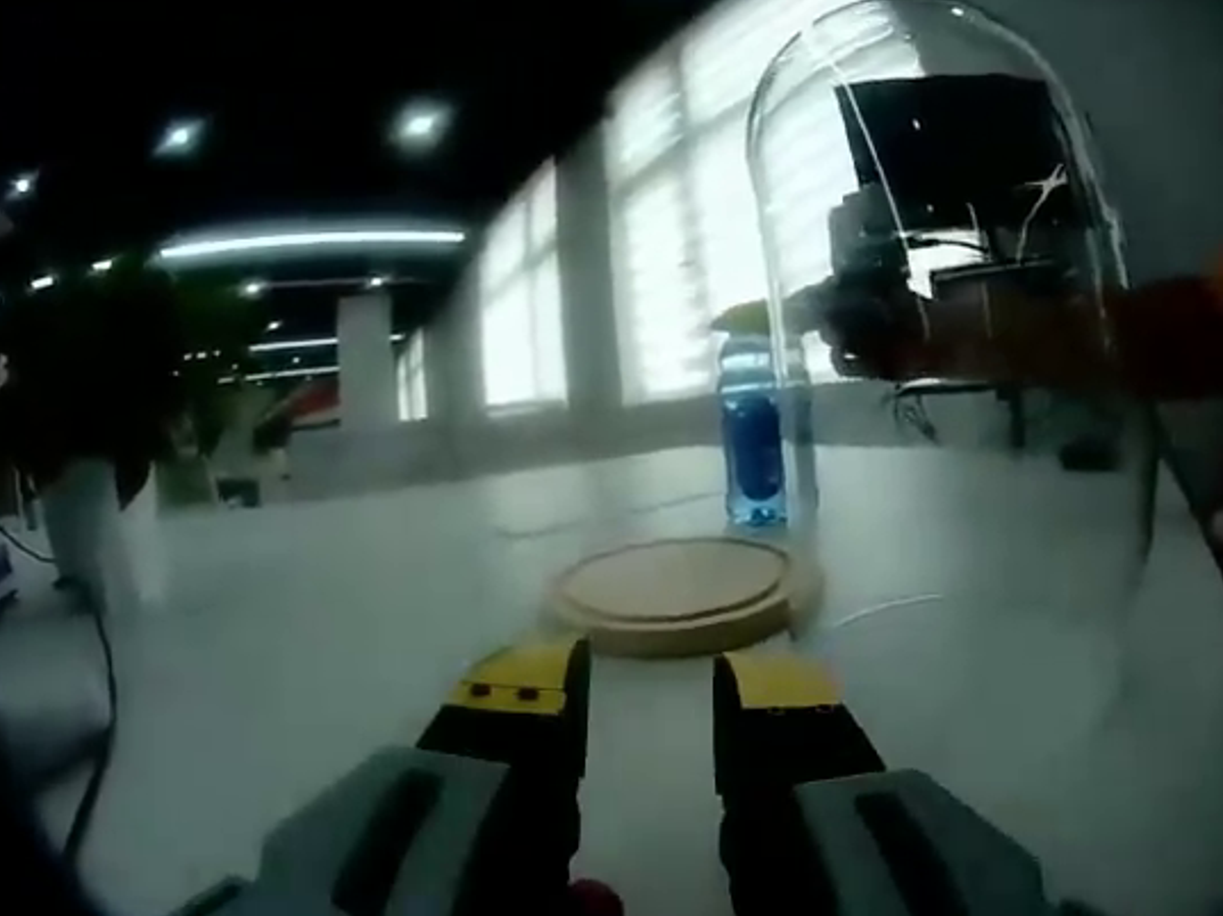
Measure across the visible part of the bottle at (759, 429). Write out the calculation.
True size ≈ 5.6 cm
Opposite edges: (723, 432), (780, 428)
Size in pixels = sqrt((780 - 723)^2 + (432 - 428)^2) = 57 px
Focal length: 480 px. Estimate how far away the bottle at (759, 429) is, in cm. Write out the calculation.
Distance = focal length * true size / size in pixels = 480 * 5.6 / 57 = 47.2 cm
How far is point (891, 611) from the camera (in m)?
0.23
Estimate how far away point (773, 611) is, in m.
0.24
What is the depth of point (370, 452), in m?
0.98
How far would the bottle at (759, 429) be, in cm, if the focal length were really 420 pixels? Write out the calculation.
Distance = focal length * true size / size in pixels = 420 * 5.6 / 57 = 41.3 cm
